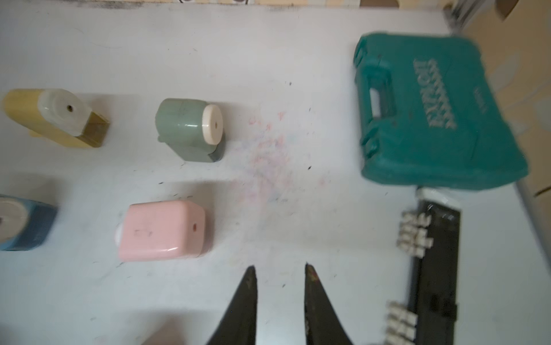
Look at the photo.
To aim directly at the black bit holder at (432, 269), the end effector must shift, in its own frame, down.
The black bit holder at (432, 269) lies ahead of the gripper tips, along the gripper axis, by 0.093 meters.
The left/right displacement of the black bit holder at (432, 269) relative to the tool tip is 0.181 meters to the right.
